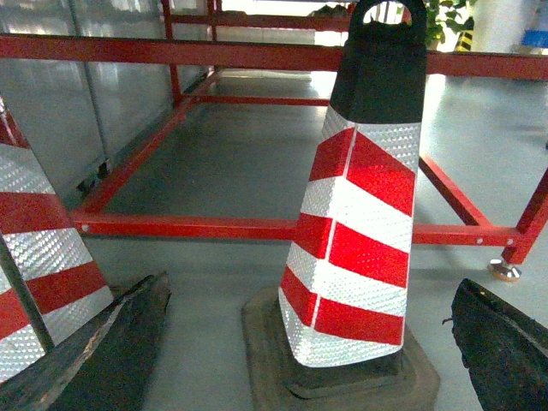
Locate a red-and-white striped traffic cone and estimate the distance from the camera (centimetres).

(360, 231), 50 cm

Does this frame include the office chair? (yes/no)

no

